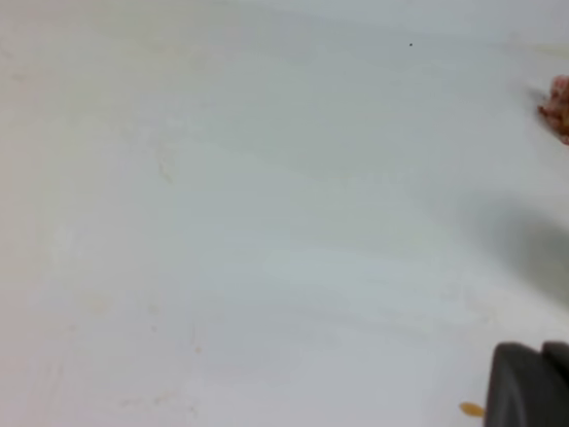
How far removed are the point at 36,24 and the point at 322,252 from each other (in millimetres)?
302

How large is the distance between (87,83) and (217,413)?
0.900 feet

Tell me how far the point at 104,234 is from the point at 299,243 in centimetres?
11.4

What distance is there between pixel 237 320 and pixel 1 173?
0.163 meters

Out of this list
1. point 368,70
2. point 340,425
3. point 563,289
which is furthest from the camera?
point 368,70

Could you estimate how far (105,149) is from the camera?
0.403m

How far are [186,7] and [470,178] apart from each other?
301mm

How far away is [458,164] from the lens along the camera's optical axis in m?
0.485

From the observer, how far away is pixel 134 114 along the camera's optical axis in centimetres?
43.9

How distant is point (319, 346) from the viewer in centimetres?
32.1

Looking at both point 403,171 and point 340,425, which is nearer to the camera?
point 340,425

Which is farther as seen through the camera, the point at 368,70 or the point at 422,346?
the point at 368,70

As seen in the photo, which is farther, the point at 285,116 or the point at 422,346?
the point at 285,116

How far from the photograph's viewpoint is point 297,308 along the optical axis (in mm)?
340

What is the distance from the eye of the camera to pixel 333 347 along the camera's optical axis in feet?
1.056

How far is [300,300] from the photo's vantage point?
34.5 centimetres

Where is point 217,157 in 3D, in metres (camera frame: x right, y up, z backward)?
(-0.045, 0.038, -0.425)

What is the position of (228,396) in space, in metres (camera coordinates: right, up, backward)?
(-0.026, -0.085, -0.290)

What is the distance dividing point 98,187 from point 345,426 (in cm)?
19.9

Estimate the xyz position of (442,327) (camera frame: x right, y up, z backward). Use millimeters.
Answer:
(88, -63, -348)

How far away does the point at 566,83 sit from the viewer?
551 millimetres

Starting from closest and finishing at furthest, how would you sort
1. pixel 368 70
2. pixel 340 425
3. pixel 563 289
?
pixel 340 425 < pixel 563 289 < pixel 368 70

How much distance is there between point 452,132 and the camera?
1.714 feet
